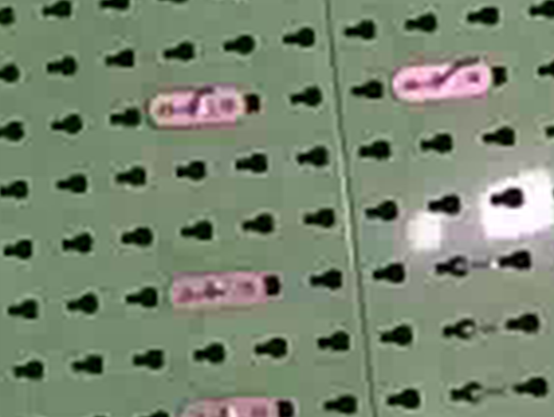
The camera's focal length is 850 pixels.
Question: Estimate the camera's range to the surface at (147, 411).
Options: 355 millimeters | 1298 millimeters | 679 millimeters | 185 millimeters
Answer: 679 millimeters

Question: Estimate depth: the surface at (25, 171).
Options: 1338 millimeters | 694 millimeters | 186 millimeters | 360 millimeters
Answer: 694 millimeters

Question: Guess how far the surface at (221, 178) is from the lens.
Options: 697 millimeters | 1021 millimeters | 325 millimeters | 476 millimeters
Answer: 697 millimeters

